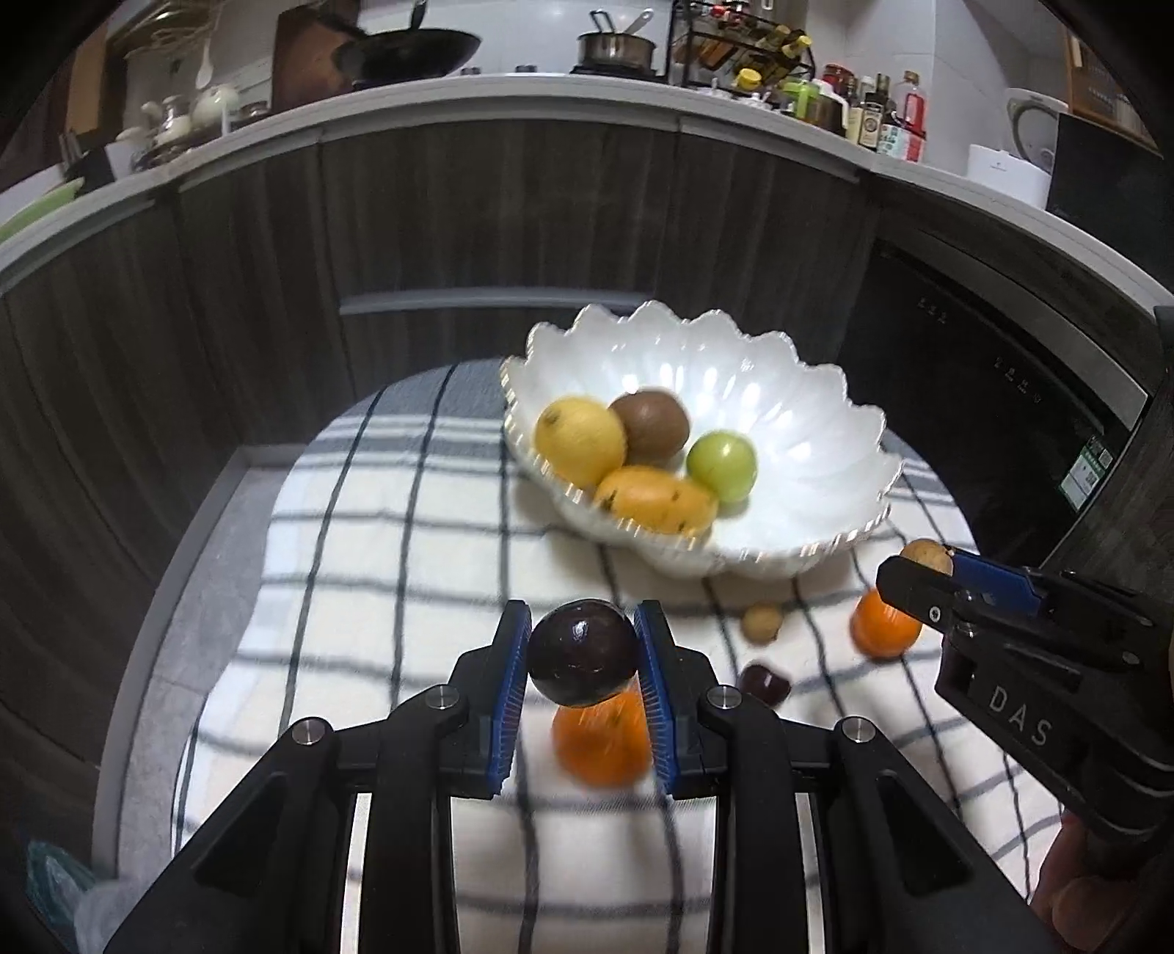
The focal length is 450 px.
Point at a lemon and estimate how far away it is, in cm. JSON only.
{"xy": [580, 439], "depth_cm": 25.0}
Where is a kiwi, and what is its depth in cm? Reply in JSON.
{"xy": [654, 419], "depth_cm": 29.1}
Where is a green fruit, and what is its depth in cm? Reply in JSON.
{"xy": [723, 461], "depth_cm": 27.3}
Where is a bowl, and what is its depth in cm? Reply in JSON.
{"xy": [825, 472], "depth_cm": 31.7}
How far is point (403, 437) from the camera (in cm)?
34.0
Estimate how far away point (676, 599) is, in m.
0.255
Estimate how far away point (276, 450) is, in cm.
93.7
